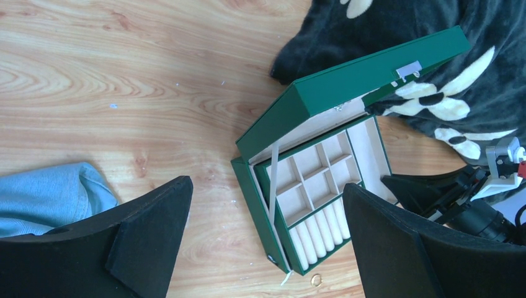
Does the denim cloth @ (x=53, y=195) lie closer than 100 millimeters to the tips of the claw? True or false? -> False
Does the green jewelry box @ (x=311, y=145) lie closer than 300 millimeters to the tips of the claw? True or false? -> True
